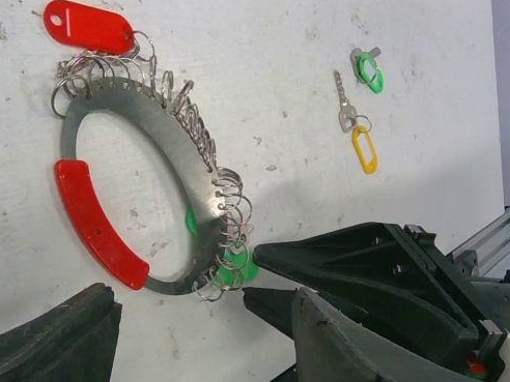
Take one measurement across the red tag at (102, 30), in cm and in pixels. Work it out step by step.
Actual size ≈ 4.9 cm
Opposite edges: (44, 16), (134, 39)
Apparent size = √((134 - 44)² + (39 - 16)²) = 93 px
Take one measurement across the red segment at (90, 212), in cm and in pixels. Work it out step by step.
Actual size ≈ 8.1 cm
Opposite edges: (58, 160), (137, 289)
Apparent size = √((137 - 58)² + (289 - 160)²) = 151 px
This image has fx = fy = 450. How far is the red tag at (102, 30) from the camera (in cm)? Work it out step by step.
Distance from the camera = focal length · actual size / apparent size = 450 · 4.9 / 93 = 23.7 cm
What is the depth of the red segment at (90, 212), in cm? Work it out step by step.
Distance from the camera = focal length · actual size / apparent size = 450 · 8.1 / 151 = 24.1 cm
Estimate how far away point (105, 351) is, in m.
0.13
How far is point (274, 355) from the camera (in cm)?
34.4
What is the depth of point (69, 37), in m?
0.23
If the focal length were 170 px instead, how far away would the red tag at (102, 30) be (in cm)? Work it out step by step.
Distance from the camera = focal length · actual size / apparent size = 170 · 4.9 / 93 = 9.0 cm
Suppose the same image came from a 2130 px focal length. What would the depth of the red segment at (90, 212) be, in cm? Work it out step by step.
Distance from the camera = focal length · actual size / apparent size = 2130 · 8.1 / 151 = 114.3 cm
